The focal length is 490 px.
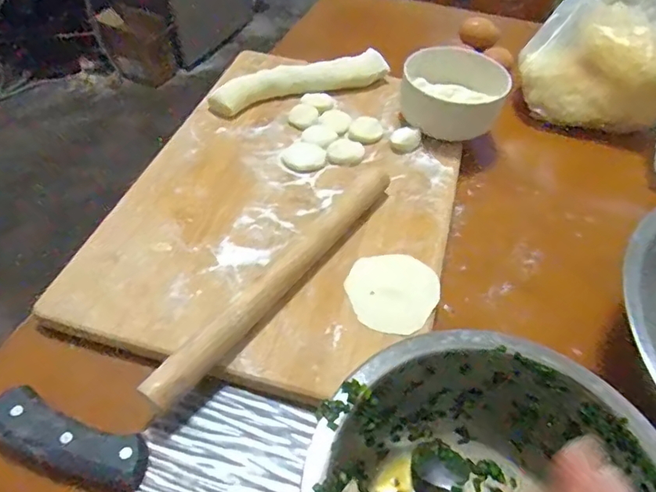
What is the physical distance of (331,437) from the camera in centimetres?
25.7

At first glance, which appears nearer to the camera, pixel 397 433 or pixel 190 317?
pixel 397 433

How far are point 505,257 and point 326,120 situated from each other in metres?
0.231

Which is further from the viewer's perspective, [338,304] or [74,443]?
[338,304]

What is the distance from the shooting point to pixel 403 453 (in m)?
0.329

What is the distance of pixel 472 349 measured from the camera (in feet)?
0.971

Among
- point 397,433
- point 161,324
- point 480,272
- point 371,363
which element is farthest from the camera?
point 480,272

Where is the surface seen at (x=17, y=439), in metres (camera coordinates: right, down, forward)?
(-0.195, 0.122, 0.310)

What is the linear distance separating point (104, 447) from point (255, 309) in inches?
5.06

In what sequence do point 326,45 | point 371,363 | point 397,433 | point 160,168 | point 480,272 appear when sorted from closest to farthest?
point 371,363 → point 397,433 → point 480,272 → point 160,168 → point 326,45

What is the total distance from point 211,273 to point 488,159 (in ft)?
1.018

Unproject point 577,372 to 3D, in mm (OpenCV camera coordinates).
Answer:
(145, 73, 287)

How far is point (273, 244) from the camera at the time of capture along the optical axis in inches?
16.55

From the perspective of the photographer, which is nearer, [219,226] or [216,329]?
[216,329]

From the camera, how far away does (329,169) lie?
0.486m

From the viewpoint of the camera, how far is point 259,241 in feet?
1.388

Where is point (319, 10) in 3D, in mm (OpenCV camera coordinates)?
(-12, -326, 684)

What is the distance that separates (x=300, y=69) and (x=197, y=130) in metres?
0.137

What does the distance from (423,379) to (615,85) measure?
16.07 inches

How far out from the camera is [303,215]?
0.441m

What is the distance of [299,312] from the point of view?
0.378 meters

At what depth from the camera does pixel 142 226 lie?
1.427ft

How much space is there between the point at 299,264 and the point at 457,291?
137 millimetres
